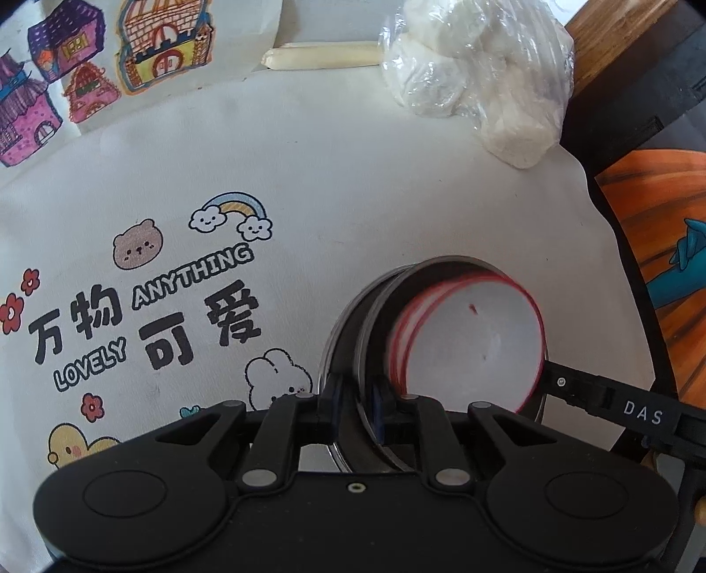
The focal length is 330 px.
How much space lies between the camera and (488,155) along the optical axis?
0.29m

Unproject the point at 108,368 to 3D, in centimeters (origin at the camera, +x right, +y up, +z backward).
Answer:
(-15.7, -4.1, -16.2)

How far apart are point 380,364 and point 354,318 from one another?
3.5 centimetres

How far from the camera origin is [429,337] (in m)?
0.15

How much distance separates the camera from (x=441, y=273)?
160 millimetres

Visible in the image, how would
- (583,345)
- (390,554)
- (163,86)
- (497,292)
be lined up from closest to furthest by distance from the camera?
(390,554) < (497,292) < (163,86) < (583,345)

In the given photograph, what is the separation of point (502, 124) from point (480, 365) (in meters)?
0.23

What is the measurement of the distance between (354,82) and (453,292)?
0.24 metres

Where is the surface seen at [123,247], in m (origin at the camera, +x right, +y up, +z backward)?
(-0.158, 0.038, -0.181)

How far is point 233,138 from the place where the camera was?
0.729 feet

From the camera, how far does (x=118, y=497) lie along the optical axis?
43mm

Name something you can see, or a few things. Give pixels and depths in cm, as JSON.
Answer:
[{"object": "cloth", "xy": [309, 176], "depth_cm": 23.3}, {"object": "steel plate", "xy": [374, 309], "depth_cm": 15.2}, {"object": "cream stick", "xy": [322, 57], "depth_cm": 24.7}]

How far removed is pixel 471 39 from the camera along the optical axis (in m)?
0.19

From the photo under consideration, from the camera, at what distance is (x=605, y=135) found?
1.434ft

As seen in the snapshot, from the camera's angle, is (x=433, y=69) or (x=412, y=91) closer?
(x=433, y=69)

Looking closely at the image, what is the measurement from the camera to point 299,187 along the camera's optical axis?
22.9 centimetres

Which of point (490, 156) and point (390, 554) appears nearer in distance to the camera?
point (390, 554)

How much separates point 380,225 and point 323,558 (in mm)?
224
